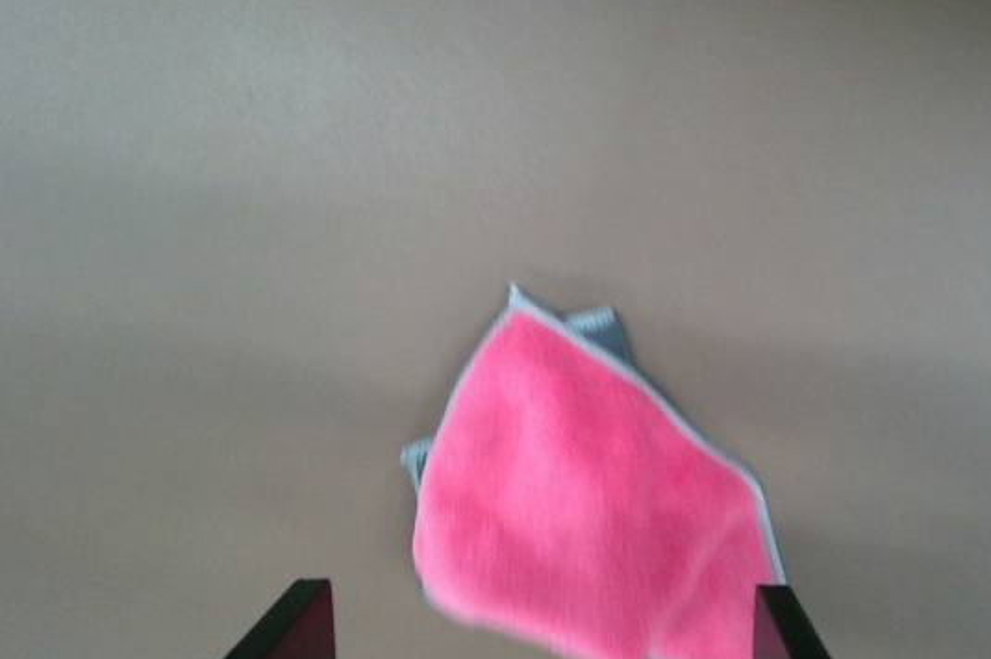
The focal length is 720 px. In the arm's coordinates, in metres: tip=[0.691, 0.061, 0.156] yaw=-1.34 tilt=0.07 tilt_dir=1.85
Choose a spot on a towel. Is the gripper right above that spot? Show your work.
Towel: pixel (586, 530)
Spot straight below the gripper: (588, 454)
Error right in the image ≈ 0.000 m
Error up in the image ≈ -0.028 m
Image right, in the arm's axes = (cos(yaw), sin(yaw)) = (cos(-1.34), sin(-1.34)) = (0.229, -0.973)
Image up, in the arm's axes = (-sin(yaw), cos(yaw)) = (0.973, 0.229)
Move = error right × image right + error up × image up = 0.000 × (0.229, -0.973) + (-0.028) × (0.973, 0.229) = (-0.027, -0.006) m
Goal = tip + move = (0.691, 0.061) + (-0.027, -0.006) = (0.664, 0.055) m
Length of the move = √((-0.027)² + (-0.006)²) = 0.028 m
Lined up (within 0.02 m)? 0.028 ≥ 0.02, so no
